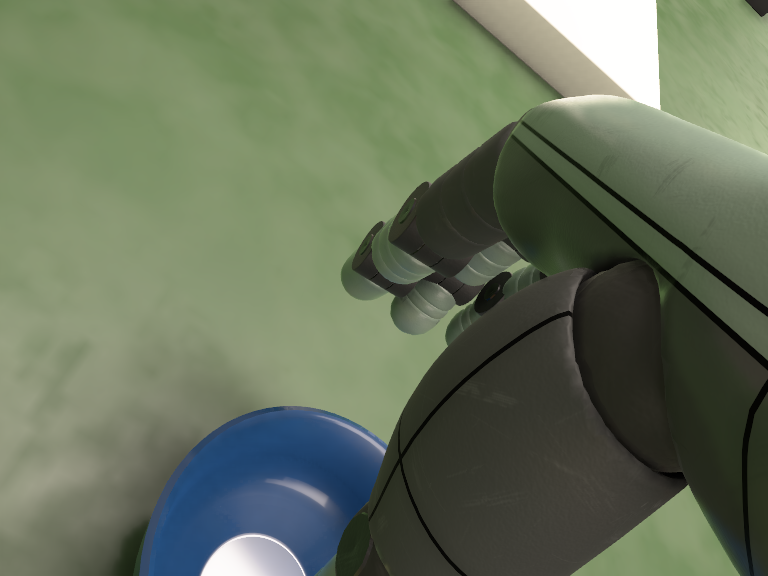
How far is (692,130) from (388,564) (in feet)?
0.27

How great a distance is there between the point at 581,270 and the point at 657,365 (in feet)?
0.07

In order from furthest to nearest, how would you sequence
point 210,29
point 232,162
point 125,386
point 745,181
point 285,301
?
point 210,29 → point 232,162 → point 285,301 → point 125,386 → point 745,181

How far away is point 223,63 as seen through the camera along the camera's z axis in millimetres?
381

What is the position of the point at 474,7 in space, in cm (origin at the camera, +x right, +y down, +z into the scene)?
(7.2, -22.2, 57.1)

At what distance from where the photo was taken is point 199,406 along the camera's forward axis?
28.0 centimetres

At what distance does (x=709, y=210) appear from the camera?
0.286ft

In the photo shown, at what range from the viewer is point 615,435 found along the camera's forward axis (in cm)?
9.0

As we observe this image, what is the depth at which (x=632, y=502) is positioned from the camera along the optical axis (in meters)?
0.09

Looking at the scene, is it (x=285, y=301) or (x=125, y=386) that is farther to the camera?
(x=285, y=301)

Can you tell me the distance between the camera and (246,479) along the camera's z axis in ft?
0.84

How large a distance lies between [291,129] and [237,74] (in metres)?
0.04

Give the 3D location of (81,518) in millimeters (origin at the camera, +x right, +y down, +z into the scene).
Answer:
(-99, 76, 236)

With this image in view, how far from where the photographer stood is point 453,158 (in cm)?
46.6

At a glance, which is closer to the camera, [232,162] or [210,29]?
[232,162]

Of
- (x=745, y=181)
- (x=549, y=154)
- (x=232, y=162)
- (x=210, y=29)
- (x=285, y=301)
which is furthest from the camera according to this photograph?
(x=210, y=29)

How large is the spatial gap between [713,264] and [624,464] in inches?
1.05

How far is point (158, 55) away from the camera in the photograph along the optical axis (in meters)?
0.36

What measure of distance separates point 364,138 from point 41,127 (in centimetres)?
18.1

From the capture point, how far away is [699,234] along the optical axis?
8.6 cm

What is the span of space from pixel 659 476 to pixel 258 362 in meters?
0.23

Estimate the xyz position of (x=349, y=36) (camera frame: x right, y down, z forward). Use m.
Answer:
(-0.022, -0.161, 0.463)

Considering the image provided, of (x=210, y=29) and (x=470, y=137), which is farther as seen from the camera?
(x=470, y=137)
